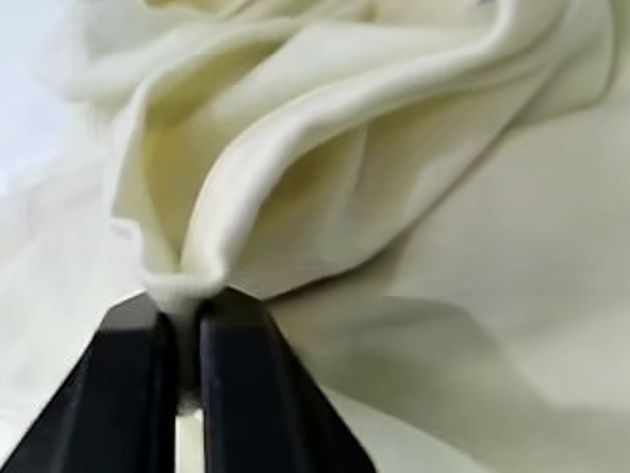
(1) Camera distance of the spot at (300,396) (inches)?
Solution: 2.6 inches
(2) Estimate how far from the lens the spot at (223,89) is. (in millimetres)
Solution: 114 millimetres
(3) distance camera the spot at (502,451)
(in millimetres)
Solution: 104 millimetres
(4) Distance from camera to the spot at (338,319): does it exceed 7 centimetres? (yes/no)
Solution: Yes
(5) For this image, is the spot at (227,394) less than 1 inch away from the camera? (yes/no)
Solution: No
